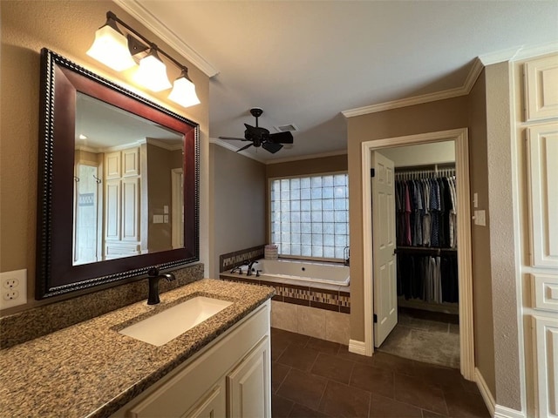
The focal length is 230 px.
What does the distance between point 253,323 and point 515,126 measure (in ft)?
6.66

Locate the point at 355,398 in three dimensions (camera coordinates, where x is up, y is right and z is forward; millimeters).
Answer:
(-1426, 574, 1761)

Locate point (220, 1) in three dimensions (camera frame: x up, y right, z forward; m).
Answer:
(1.03, -0.29, 1.16)

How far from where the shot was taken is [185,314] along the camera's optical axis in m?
1.25

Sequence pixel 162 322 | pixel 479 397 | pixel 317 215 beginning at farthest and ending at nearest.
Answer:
pixel 317 215, pixel 479 397, pixel 162 322

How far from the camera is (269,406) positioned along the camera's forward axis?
4.31ft

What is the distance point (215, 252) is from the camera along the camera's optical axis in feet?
10.7

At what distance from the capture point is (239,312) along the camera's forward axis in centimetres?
108

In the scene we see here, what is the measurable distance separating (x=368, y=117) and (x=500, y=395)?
2339 mm

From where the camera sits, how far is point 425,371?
6.73 ft

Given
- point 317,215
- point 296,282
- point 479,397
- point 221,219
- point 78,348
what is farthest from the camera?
point 317,215

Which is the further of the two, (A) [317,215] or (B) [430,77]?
(A) [317,215]

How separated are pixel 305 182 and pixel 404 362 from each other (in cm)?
288

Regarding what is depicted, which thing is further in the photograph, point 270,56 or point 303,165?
point 303,165

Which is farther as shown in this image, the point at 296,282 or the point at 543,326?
the point at 296,282

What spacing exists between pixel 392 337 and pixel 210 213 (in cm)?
263

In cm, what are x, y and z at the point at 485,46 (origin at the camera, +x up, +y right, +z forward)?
(103, 130, 148)

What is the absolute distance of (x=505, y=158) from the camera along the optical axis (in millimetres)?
1523

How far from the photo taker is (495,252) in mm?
1548

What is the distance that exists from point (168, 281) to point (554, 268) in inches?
91.0

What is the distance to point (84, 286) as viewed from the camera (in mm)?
957

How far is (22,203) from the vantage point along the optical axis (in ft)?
2.69

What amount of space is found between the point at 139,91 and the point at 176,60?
1.31ft
